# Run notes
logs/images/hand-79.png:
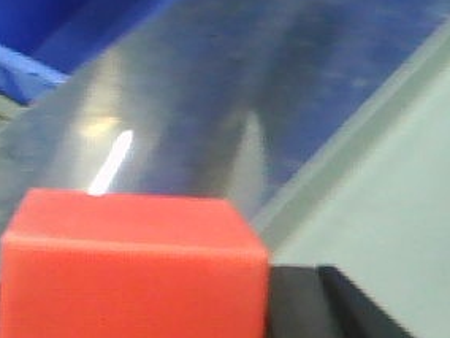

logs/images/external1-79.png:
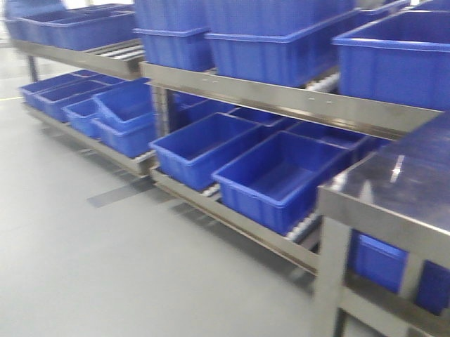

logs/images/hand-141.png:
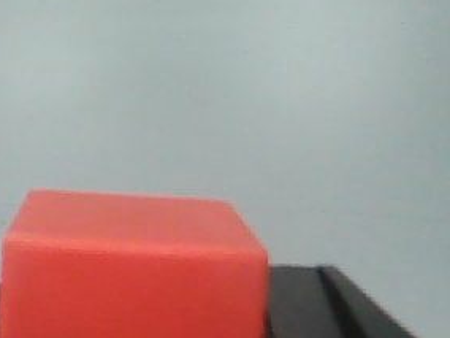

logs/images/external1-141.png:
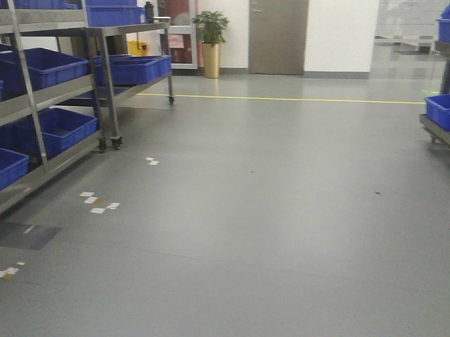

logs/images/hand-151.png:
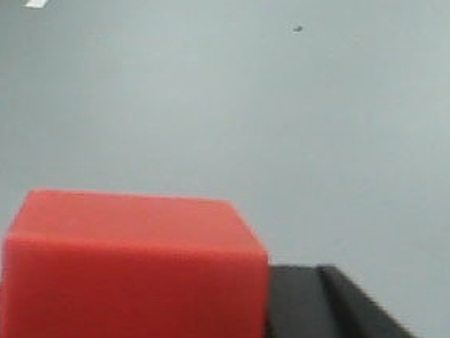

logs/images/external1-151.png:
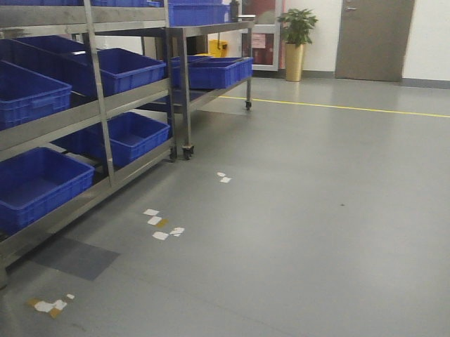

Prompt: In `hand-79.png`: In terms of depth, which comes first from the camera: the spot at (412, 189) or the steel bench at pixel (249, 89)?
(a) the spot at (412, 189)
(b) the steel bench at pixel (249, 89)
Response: (a)

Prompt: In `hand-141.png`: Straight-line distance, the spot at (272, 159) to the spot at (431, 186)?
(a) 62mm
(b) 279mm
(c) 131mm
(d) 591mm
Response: (b)

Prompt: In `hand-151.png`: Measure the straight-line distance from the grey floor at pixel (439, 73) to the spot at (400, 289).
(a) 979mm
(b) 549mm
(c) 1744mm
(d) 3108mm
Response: (b)

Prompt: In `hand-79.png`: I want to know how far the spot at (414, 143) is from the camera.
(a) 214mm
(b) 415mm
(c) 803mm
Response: (b)

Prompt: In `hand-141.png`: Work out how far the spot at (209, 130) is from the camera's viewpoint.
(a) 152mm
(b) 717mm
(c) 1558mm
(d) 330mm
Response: (c)

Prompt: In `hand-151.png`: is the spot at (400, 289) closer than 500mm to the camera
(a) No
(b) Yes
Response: (a)

